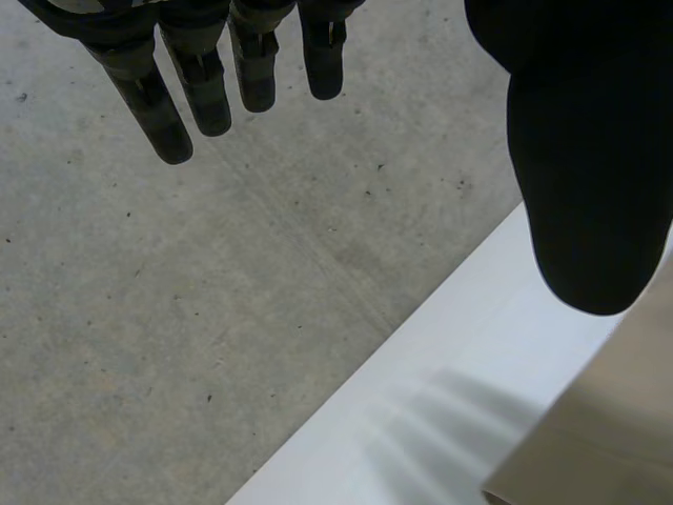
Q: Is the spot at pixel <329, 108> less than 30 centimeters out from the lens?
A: no
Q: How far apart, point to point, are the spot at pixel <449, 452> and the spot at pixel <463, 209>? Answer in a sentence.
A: The real-world distance between the spot at pixel <449, 452> and the spot at pixel <463, 209> is approximately 37.4 centimeters.
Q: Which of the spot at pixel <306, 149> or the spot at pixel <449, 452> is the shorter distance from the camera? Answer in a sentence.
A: Comparing the spot at pixel <306, 149> with the spot at pixel <449, 452>, the nearer to the camera is the spot at pixel <449, 452>.
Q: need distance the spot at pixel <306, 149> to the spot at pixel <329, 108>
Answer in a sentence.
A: The direct distance between the spot at pixel <306, 149> and the spot at pixel <329, 108> works out to 6.4 centimeters.
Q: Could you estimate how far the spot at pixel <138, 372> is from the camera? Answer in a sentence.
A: The spot at pixel <138, 372> has a depth from the camera of 45.8 centimeters.
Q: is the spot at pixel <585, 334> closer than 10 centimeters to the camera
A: no
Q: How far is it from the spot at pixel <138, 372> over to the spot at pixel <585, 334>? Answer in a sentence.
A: A straight line from the spot at pixel <138, 372> to the spot at pixel <585, 334> would be 43.5 centimeters long.
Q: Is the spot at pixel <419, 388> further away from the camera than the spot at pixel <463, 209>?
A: no
